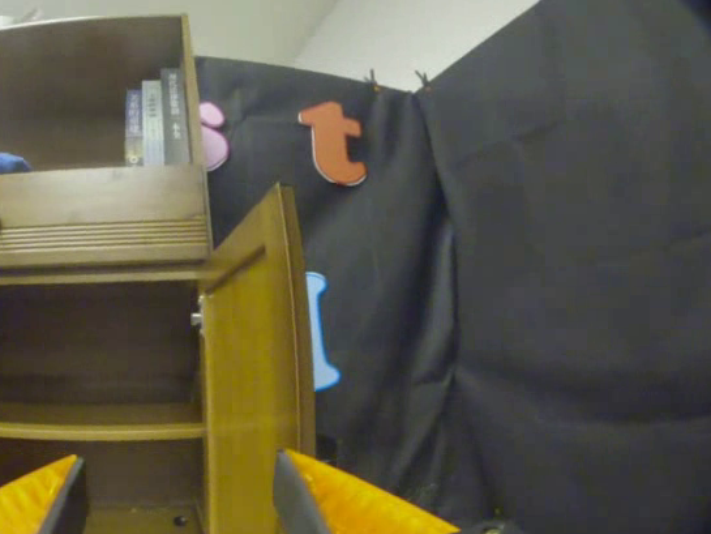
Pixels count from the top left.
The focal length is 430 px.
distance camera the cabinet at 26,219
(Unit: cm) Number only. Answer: 38.7
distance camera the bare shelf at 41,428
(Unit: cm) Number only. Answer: 37.4
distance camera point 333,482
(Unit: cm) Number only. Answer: 12.7
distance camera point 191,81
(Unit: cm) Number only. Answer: 59.0
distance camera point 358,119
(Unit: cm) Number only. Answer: 122.2
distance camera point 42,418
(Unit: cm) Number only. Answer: 44.2
